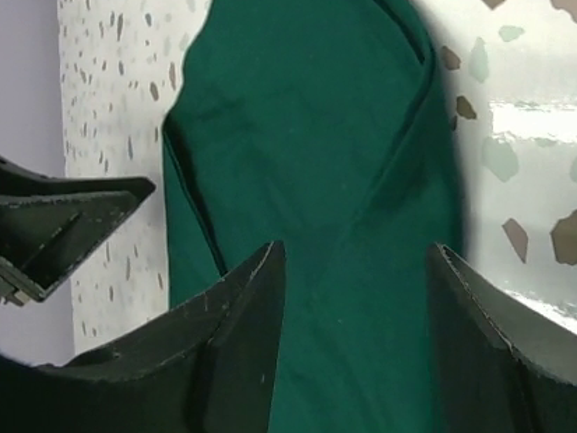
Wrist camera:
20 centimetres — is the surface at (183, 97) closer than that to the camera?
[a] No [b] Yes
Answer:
a
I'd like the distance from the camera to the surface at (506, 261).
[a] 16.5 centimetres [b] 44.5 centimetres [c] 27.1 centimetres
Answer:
a
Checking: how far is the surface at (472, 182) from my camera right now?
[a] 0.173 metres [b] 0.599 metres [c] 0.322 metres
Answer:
a
